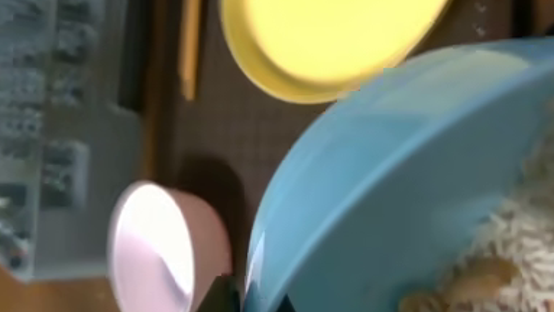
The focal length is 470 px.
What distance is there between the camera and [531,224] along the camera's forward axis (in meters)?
0.131

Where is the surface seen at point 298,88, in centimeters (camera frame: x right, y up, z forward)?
(1.4, 4.5, 31.4)

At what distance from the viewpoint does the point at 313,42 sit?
0.313 meters

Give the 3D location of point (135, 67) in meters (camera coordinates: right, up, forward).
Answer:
(-0.143, 0.090, 0.461)

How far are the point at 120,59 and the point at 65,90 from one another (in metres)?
0.062

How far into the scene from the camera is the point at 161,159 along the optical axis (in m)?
0.436

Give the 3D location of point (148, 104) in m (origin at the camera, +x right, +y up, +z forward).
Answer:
(-0.128, 0.051, 0.456)

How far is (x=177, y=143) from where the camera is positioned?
0.420 meters

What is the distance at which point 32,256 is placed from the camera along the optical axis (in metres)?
0.409

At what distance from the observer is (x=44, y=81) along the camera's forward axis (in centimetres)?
40.0

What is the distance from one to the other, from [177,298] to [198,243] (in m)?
0.101

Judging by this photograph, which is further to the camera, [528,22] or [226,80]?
[226,80]

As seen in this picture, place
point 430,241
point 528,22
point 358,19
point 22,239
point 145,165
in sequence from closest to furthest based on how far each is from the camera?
point 430,241 < point 528,22 < point 358,19 < point 145,165 < point 22,239

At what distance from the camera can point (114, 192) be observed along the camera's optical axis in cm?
45.5

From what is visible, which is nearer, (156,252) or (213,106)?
(213,106)

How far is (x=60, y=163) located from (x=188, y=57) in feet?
0.513

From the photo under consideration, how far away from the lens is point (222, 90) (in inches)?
14.93

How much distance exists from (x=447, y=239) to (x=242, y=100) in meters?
0.249

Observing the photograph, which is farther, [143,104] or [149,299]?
[143,104]

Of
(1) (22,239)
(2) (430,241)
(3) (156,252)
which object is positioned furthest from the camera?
(1) (22,239)

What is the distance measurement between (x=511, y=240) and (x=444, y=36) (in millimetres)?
151

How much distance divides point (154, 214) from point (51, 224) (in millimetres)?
106

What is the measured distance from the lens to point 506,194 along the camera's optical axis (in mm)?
134
